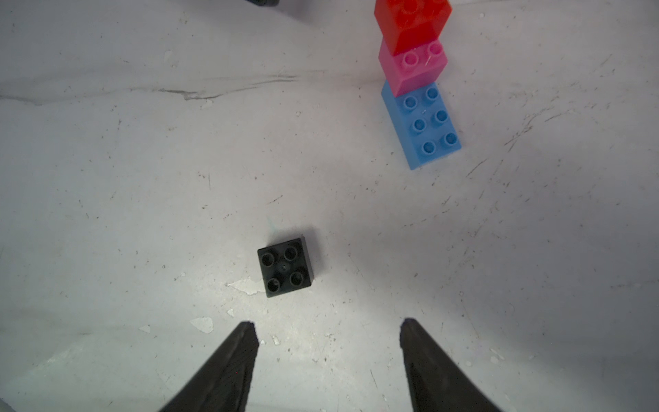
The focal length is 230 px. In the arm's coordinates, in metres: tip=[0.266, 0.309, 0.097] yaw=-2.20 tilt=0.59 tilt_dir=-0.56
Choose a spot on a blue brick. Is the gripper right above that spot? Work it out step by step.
Blue brick: pixel (422, 125)
Where the gripper would land: (331, 288)
Gap right in the image ≈ 0.064 m
Gap up in the image ≈ 0.109 m
Image right, in the arm's axes = (cos(yaw), sin(yaw)) = (cos(-2.20), sin(-2.20)) = (-0.589, -0.808)
Image up, in the arm's axes = (-sin(yaw), cos(yaw)) = (0.808, -0.589)
Move = gap right × image right + gap up × image up = 0.064 × (-0.589, -0.808) + 0.109 × (0.808, -0.589) = (0.050, -0.116) m
Goal = tip + move = (0.266, 0.309) + (0.050, -0.116) = (0.316, 0.193) m
Length of the move = √(0.050² + (-0.116)²) = 0.126 m
Lined up (within 0.02 m)? 0.126 ≥ 0.02, so no
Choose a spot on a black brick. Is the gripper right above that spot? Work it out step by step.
Black brick: pixel (285, 268)
Where the gripper would land: (331, 288)
Gap right in the image ≈ -0.030 m
Gap up in the image ≈ 0.016 m
Image right, in the arm's axes = (cos(yaw), sin(yaw)) = (cos(-2.20), sin(-2.20)) = (-0.589, -0.808)
Image up, in the arm's axes = (-sin(yaw), cos(yaw)) = (0.808, -0.589)
Move = gap right × image right + gap up × image up = -0.030 × (-0.589, -0.808) + 0.016 × (0.808, -0.589) = (0.031, 0.015) m
Goal = tip + move = (0.266, 0.309) + (0.031, 0.015) = (0.297, 0.324) m
Length of the move = √(0.031² + 0.015²) = 0.034 m
Lined up (within 0.02 m)? 0.034 ≥ 0.02, so no
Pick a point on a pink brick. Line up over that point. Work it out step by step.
Pink brick: pixel (411, 68)
Where the gripper would land: (331, 288)
Gap right in the image ≈ 0.051 m
Gap up in the image ≈ 0.134 m
Image right, in the arm's axes = (cos(yaw), sin(yaw)) = (cos(-2.20), sin(-2.20)) = (-0.589, -0.808)
Image up, in the arm's axes = (-sin(yaw), cos(yaw)) = (0.808, -0.589)
Move = gap right × image right + gap up × image up = 0.051 × (-0.589, -0.808) + 0.134 × (0.808, -0.589) = (0.078, -0.120) m
Goal = tip + move = (0.266, 0.309) + (0.078, -0.120) = (0.344, 0.189) m
Length of the move = √(0.078² + (-0.120)²) = 0.143 m
Lined up before the move (within 0.02 m)? 0.143 ≥ 0.02, so no
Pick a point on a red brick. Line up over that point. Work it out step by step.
Red brick: pixel (410, 25)
Where the gripper would land: (331, 288)
Gap right in the image ≈ 0.047 m
Gap up in the image ≈ 0.148 m
Image right, in the arm's axes = (cos(yaw), sin(yaw)) = (cos(-2.20), sin(-2.20)) = (-0.589, -0.808)
Image up, in the arm's axes = (-sin(yaw), cos(yaw)) = (0.808, -0.589)
Move = gap right × image right + gap up × image up = 0.047 × (-0.589, -0.808) + 0.148 × (0.808, -0.589) = (0.092, -0.125) m
Goal = tip + move = (0.266, 0.309) + (0.092, -0.125) = (0.358, 0.184) m
Length of the move = √(0.092² + (-0.125)²) = 0.155 m
Lined up before the move (within 0.02 m)? 0.155 ≥ 0.02, so no
